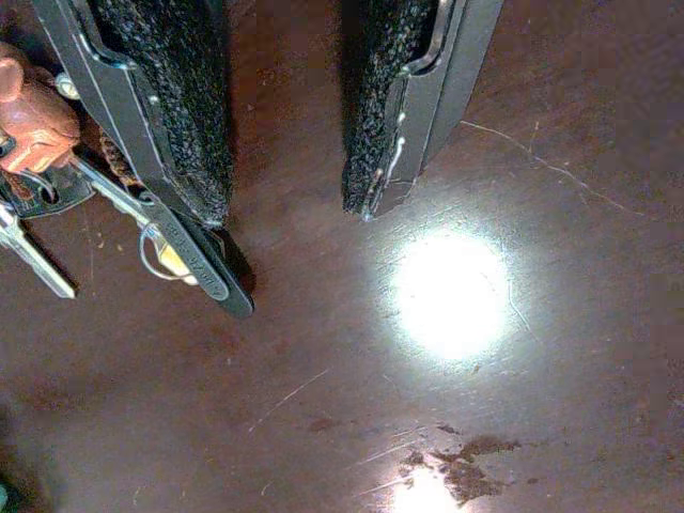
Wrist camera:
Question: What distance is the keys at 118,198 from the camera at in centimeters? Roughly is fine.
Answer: Approximately 12 cm.

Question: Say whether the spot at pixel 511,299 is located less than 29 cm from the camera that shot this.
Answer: Yes.

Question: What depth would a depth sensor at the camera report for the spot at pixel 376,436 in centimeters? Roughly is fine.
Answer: Approximately 15 cm.

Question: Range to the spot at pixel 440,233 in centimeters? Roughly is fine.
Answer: Approximately 12 cm.

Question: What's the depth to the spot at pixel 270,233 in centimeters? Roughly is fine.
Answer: Approximately 12 cm.

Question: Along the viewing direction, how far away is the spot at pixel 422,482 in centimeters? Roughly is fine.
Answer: Approximately 15 cm.

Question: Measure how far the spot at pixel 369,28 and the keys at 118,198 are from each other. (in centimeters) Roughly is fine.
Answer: Approximately 8 cm.

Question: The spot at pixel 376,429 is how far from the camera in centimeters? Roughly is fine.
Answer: Approximately 15 cm.

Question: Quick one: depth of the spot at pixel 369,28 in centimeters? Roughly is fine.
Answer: Approximately 8 cm.

